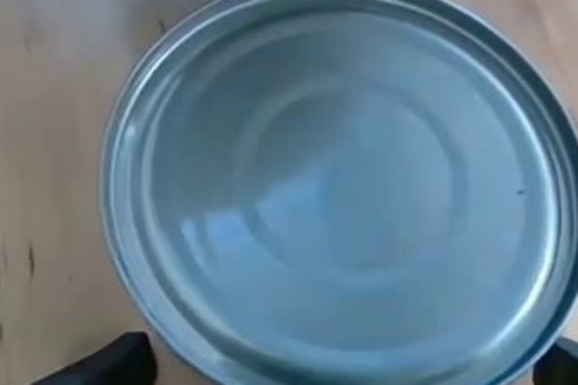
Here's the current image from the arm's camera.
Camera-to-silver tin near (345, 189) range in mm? 91 mm
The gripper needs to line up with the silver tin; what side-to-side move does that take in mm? Left 3 mm
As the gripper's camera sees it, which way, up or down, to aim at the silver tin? Up
